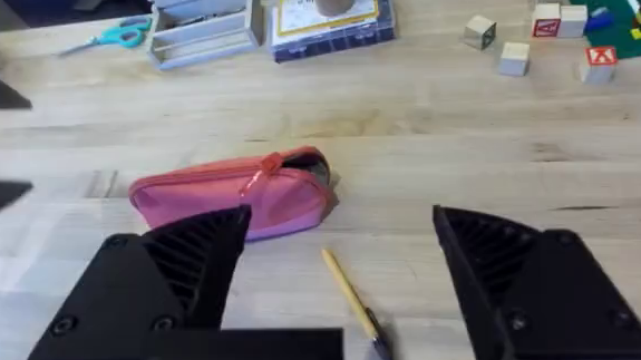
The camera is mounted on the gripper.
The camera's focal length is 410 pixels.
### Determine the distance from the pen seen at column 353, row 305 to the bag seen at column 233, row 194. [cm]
Approximately 17.2 cm.

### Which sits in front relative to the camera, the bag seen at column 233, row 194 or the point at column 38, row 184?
The bag seen at column 233, row 194.

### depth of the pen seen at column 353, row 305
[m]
Approximately 0.419 m.

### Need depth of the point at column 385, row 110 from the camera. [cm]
Approximately 54.5 cm.

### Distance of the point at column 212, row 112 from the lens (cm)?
Approximately 62.9 cm.

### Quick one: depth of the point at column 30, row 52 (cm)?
Approximately 85.2 cm.

